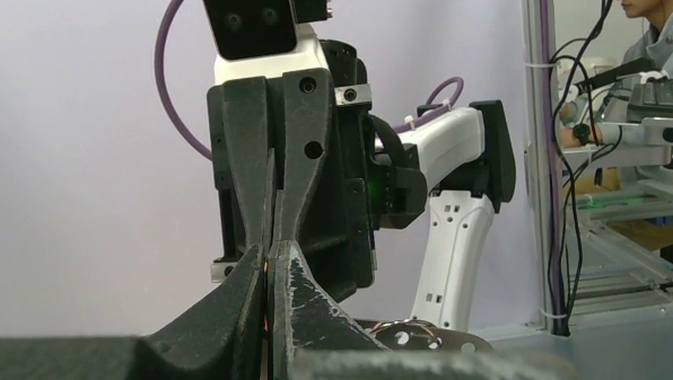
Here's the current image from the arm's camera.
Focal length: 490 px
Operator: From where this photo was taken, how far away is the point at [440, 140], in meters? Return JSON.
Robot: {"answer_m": 0.462}
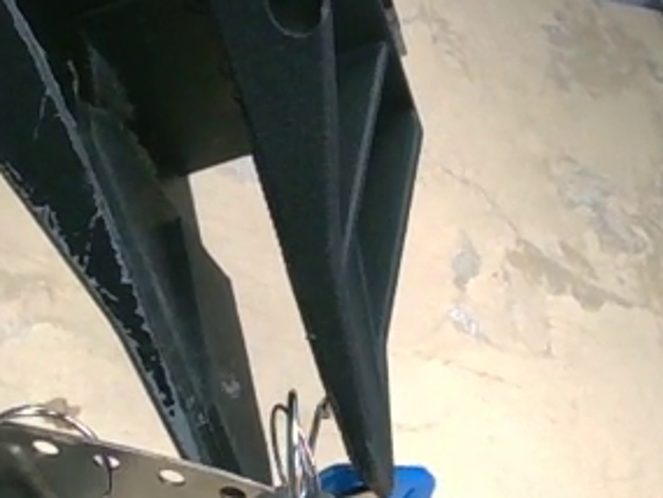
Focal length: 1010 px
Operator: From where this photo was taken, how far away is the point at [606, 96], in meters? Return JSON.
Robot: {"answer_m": 0.686}
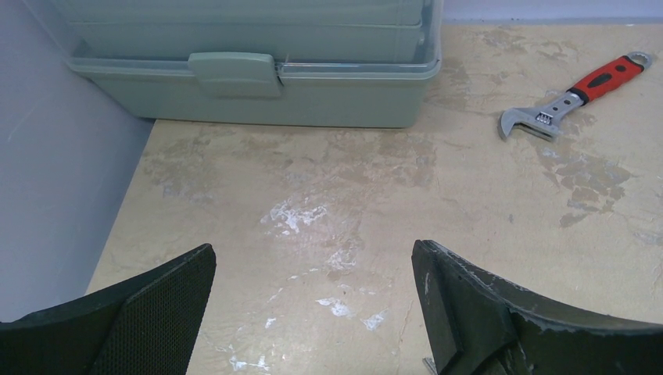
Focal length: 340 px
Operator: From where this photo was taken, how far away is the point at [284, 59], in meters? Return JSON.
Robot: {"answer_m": 0.353}
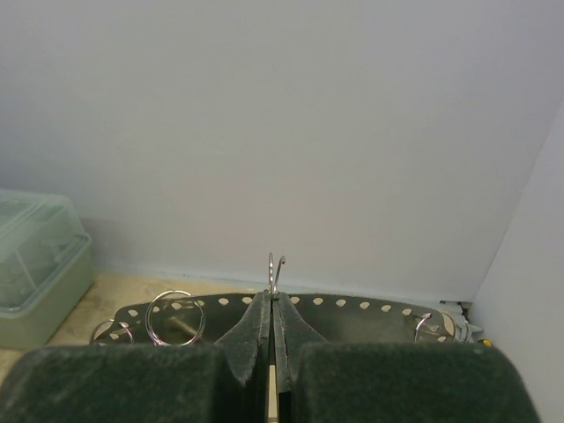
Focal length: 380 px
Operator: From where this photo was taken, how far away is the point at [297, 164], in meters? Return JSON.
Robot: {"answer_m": 0.680}
